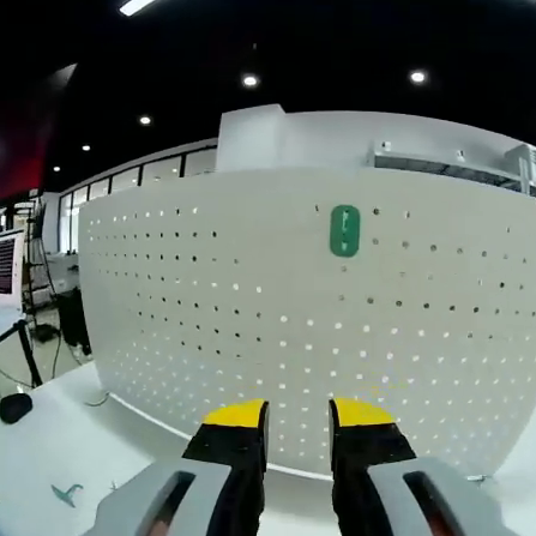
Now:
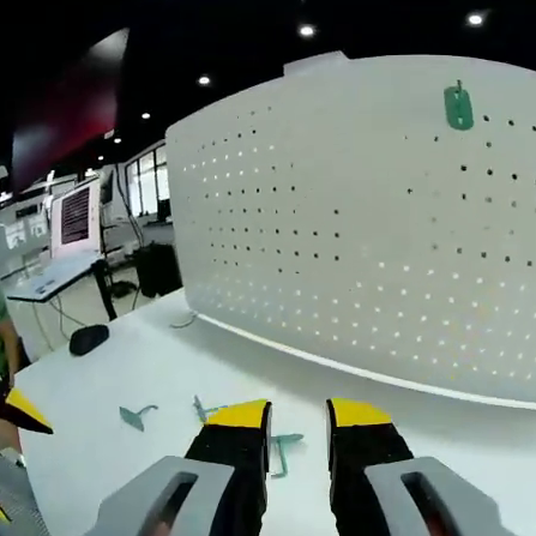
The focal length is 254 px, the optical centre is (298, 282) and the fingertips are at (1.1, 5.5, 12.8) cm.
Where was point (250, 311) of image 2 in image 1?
[161, 393]
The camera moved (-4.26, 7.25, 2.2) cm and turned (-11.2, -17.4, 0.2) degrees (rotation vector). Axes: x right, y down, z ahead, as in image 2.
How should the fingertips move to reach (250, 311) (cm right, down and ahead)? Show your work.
Match in image 1: (161, 393)
Lens distortion: too large to triangulate
Estimated depth ≈ 38.0 cm
Right of the camera ≈ -7.4 cm
Down from the camera ≈ 4.4 cm
From the fingertips = (right, down, depth) - fingertips = (-7.4, 4.4, 38.0) - (1.1, 5.5, 12.8) = (-8.5, -1.1, 25.2) cm
Between the fingers? no
